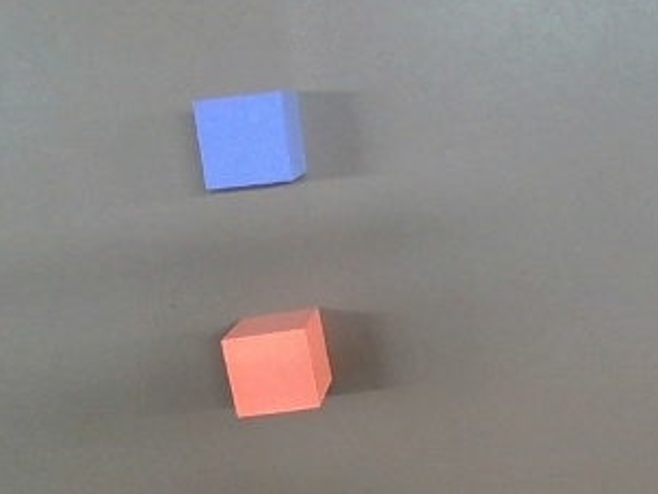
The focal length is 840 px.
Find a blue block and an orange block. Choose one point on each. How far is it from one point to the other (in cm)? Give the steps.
Blue block: at (247, 133), depth ≈ 56.4 cm
Orange block: at (278, 352), depth ≈ 60.1 cm
Difference across the image ≈ 15.1 cm
Depth difference = 60.1 - 56.4 = 3.7 cm
Straight-line distance = √(difference across the image² + depth difference²) = √(15.1² + 3.7²) = 15.5 cm
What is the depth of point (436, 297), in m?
0.648
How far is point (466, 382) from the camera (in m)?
0.664
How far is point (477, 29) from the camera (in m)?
0.601
